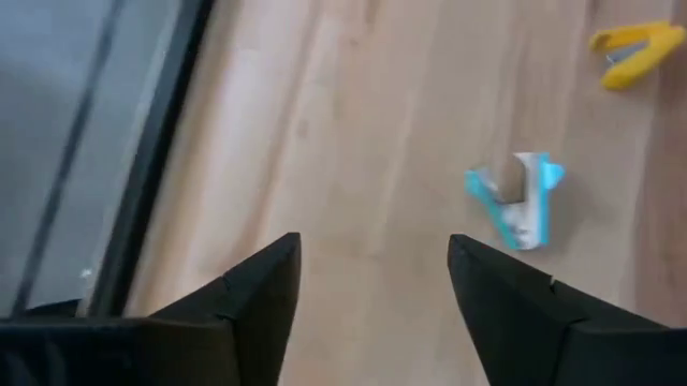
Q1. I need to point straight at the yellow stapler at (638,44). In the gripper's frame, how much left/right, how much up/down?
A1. Right: 0.156 metres / up: 0.070 metres.

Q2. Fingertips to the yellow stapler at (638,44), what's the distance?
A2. 0.207 metres.

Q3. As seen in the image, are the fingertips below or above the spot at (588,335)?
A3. Above.

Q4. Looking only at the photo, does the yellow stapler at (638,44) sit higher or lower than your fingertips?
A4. Higher.

